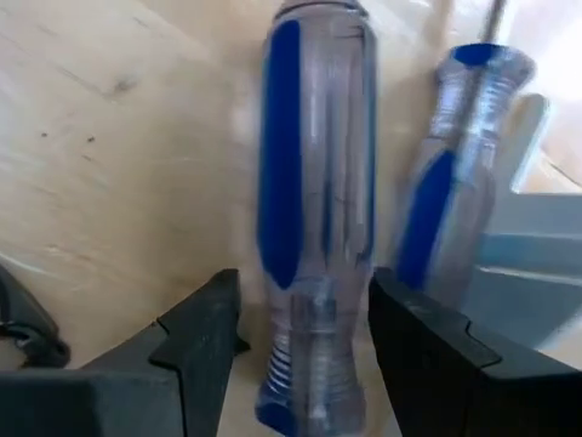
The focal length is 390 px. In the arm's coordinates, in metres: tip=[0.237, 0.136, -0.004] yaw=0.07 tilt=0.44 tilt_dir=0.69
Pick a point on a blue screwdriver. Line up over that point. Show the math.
Blue screwdriver: at (318, 206)
Spot straight below the gripper: (305, 290)
Offset right in the image ≈ -0.004 m
Offset up in the image ≈ 0.024 m
Image right, in the arm's axes = (cos(yaw), sin(yaw)) = (cos(0.07), sin(0.07)) = (0.998, 0.070)
Image up, in the arm's axes = (-sin(yaw), cos(yaw)) = (-0.070, 0.998)
Move = offset right · image right + offset up · image up = -0.004 · (0.998, 0.070) + 0.024 · (-0.070, 0.998) = (-0.006, 0.024) m
Goal = tip + move = (0.237, 0.136) + (-0.006, 0.024) = (0.231, 0.160) m
Distance to move = √((-0.006)² + 0.024²) = 0.025 m
Lined up already (within 0.02 m)? 0.025 ≥ 0.02, so no
